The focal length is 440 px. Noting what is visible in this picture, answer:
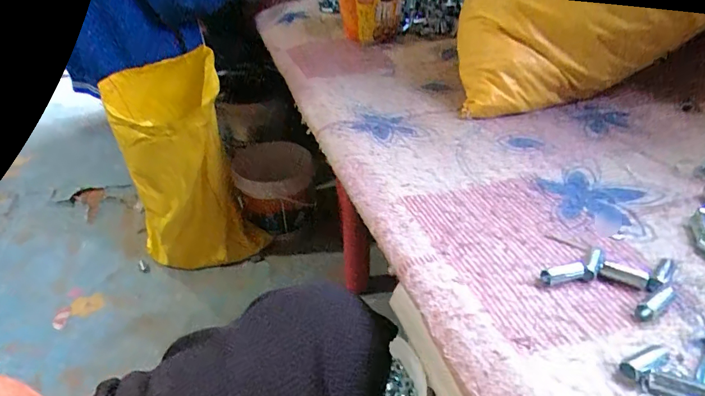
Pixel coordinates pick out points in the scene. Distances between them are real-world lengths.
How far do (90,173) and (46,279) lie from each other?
1.363 feet

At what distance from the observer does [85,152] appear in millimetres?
1414

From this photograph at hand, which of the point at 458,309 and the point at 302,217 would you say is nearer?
the point at 458,309

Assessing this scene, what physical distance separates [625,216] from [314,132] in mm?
380

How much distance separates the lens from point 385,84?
2.433 feet

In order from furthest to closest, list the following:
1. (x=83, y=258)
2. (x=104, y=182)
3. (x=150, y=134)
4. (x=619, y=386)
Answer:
(x=104, y=182)
(x=83, y=258)
(x=150, y=134)
(x=619, y=386)

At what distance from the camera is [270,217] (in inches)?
43.79

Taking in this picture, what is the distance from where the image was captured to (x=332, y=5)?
1.008m

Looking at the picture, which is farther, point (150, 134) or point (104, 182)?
point (104, 182)

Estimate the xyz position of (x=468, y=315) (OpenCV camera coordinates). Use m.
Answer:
(0.083, 0.084, 0.310)

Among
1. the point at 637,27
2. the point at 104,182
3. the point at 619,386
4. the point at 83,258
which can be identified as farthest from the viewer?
the point at 104,182

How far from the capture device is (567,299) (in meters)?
0.337

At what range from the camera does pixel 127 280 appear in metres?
1.025

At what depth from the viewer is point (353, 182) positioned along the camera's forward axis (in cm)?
47.3

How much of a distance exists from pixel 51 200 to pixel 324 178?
83.6cm

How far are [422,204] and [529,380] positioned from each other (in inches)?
8.09

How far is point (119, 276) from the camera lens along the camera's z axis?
40.54 inches

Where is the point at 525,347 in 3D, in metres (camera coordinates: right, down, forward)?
(0.117, 0.101, 0.295)

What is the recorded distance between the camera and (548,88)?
0.562 m

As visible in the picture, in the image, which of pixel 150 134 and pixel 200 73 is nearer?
pixel 150 134

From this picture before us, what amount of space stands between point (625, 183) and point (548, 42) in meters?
0.176

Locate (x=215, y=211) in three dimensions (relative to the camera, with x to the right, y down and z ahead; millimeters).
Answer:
(-328, 33, 1046)

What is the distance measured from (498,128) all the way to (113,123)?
2.438 feet
